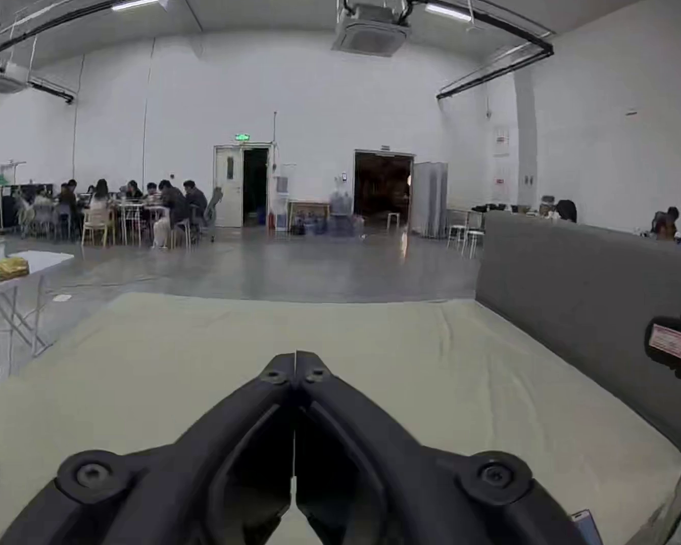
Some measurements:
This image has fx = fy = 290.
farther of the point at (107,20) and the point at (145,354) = point at (107,20)
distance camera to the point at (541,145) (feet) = 20.5
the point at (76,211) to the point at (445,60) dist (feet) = 32.6
